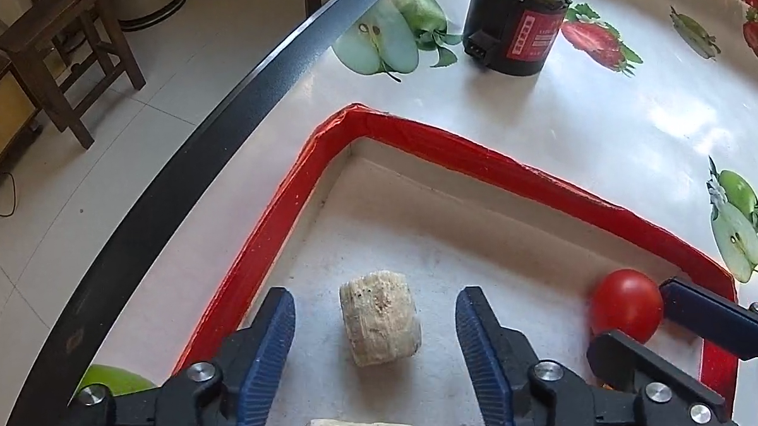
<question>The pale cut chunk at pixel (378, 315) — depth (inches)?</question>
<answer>4.6 in</answer>
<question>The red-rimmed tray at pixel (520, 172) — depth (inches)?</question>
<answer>5.6 in</answer>
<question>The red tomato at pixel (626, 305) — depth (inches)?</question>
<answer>4.7 in</answer>
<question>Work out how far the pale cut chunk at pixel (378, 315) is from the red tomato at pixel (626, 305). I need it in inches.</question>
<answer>3.7 in</answer>
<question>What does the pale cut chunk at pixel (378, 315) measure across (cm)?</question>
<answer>2.3 cm</answer>
